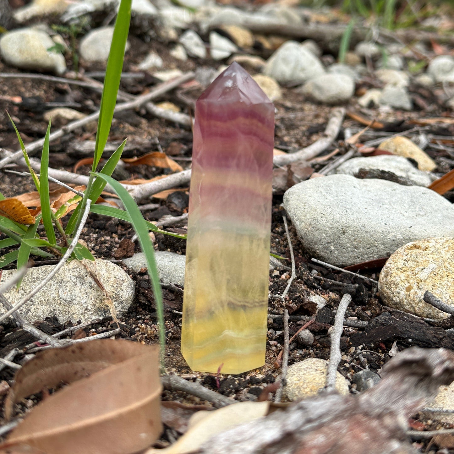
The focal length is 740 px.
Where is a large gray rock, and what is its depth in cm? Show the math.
Pixel: (385, 166)
Endpoints: (340, 164), (429, 175)
Apparent size = sqrt((429 - 340)^2 + (175 - 164)^2) = 90 px
Physical size: about 4.0 cm
Depth = focal length * physical size / apparent size = 740 * 4.0 / 90 = 32.9 cm
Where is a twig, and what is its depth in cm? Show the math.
Pixel: (336, 343)
Endpoints: (328, 391), (345, 293)
Apparent size = sqrt((345 - 328)^2 + (391 - 293)^2) = 99 px
Physical size: about 2.9 cm
Depth = focal length * physical size / apparent size = 740 * 2.9 / 99 = 21.7 cm
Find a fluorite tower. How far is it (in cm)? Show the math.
Pixel: (229, 226)
Endpoints: (222, 372), (235, 63)
Apparent size = sqrt((235 - 222)^2 + (372 - 63)^2) = 309 px
Physical size: about 8.7 cm
Depth = focal length * physical size / apparent size = 740 * 8.7 / 309 = 20.8 cm
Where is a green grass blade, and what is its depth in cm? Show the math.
Pixel: (145, 250)
Endpoints: (110, 176), (162, 358)
Apparent size = sqrt((162 - 110)^2 + (358 - 176)^2) = 189 px
Physical size: about 4.9 cm
Depth = focal length * physical size / apparent size = 740 * 4.9 / 189 = 19.2 cm
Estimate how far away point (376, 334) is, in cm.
22.6
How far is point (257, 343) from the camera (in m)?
0.214
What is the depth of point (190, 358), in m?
0.212
